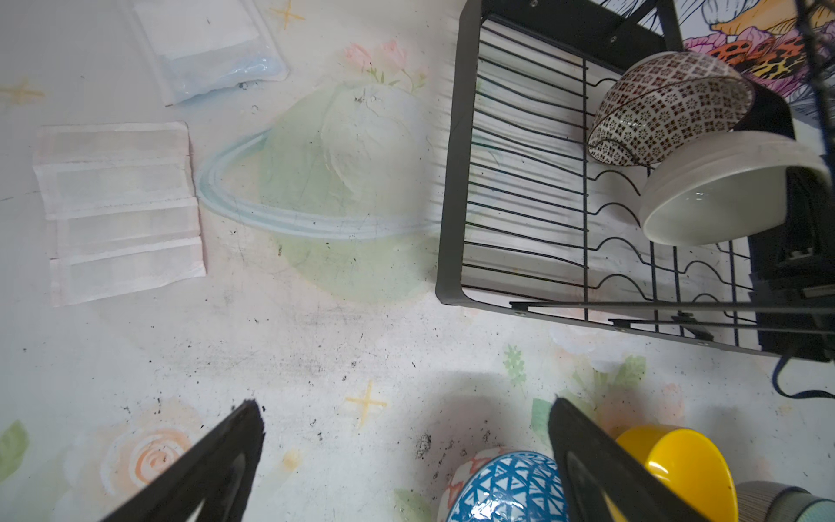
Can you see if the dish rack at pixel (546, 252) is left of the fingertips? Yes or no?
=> no
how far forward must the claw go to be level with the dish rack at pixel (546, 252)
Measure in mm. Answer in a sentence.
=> Only counting the approach direction, the dish rack at pixel (546, 252) is forward of the fingertip plane by 205 mm.
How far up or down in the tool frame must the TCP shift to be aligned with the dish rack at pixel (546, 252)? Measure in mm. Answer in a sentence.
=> In the gripper's own frame, the vertical correction needed to align with the dish rack at pixel (546, 252) is 48 mm down.
